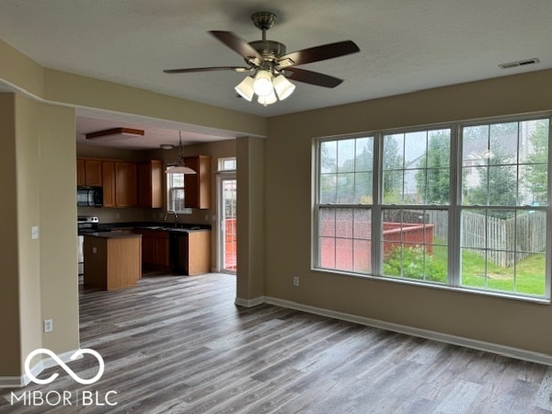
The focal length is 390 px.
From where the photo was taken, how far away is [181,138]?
730 cm

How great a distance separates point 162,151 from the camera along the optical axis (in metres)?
8.69

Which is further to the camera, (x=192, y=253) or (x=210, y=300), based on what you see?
(x=192, y=253)

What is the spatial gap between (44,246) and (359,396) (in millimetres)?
2882

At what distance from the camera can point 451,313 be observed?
3955mm

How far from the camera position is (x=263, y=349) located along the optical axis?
12.6ft

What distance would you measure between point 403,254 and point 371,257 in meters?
0.39

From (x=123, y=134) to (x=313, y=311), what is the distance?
14.1 feet

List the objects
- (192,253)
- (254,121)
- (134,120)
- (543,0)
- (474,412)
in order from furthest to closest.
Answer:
(192,253), (254,121), (134,120), (474,412), (543,0)

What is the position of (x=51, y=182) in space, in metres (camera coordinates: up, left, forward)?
(0.21, 1.96, 3.43)

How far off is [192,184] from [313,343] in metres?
4.70

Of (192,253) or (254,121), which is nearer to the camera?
(254,121)

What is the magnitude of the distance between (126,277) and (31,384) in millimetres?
3424

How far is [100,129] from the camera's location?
6.71m

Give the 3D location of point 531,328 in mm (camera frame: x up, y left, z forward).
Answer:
(-1098, -2299, 3512)

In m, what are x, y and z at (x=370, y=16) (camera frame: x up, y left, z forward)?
(1.17, -0.58, 2.40)

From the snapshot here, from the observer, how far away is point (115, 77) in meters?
3.64

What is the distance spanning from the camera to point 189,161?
310 inches

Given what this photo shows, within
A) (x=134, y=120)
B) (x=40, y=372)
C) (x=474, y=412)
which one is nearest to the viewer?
(x=474, y=412)

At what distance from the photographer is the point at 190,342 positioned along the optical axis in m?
4.01

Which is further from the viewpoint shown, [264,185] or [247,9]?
[264,185]

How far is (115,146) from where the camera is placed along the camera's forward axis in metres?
8.35

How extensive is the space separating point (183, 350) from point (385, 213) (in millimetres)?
2628
